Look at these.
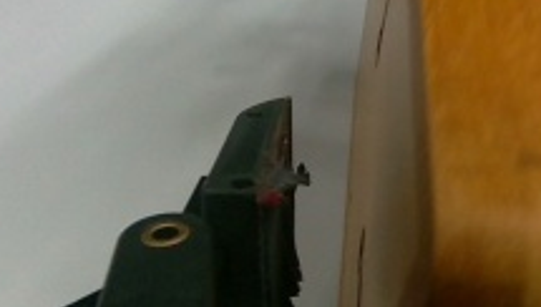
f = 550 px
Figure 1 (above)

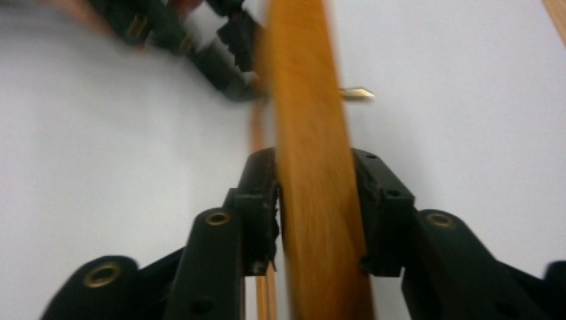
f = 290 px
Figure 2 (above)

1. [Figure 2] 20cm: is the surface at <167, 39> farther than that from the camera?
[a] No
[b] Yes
[a]
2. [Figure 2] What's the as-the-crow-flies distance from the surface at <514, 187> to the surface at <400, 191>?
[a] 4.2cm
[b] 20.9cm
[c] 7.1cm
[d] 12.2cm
[b]
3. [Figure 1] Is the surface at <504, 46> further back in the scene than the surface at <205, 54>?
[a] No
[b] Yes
[a]
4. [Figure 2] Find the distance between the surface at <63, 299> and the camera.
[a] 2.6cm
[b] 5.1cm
[b]
